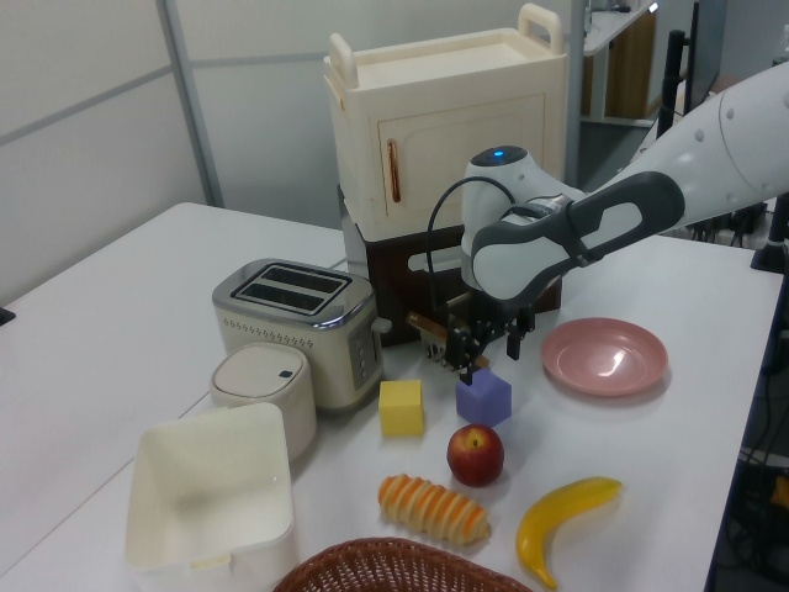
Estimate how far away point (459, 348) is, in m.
1.020
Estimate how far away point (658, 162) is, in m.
0.695
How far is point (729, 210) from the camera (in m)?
0.701
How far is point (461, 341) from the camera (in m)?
1.015
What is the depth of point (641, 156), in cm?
72.1
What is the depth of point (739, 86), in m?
0.667
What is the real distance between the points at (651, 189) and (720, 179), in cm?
5.9
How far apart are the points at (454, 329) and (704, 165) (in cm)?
43.1
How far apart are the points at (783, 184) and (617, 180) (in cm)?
14.3
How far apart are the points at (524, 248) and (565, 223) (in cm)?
5.6
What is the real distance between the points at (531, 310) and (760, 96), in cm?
49.3
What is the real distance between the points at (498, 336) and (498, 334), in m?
0.002
